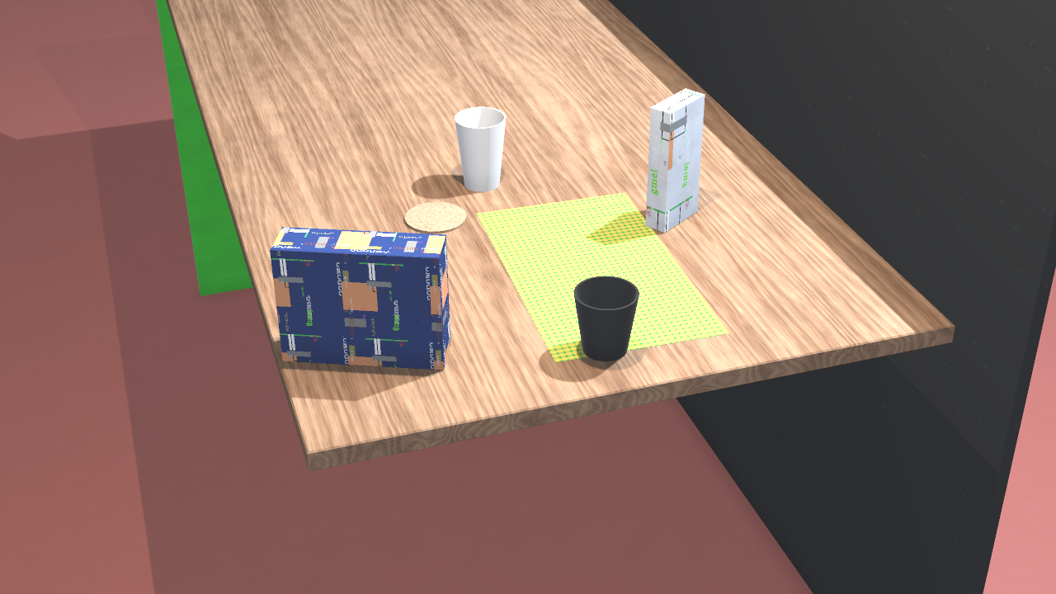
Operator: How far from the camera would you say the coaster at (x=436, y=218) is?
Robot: Roughly 2.13m.
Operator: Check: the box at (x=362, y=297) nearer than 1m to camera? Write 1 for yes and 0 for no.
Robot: 0
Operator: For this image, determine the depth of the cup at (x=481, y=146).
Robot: Roughly 2.16m.
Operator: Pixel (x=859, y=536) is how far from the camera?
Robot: Roughly 2.51m.
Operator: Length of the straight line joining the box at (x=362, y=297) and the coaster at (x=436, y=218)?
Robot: Roughly 0.40m.
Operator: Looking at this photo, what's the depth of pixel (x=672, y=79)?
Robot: Roughly 2.58m.
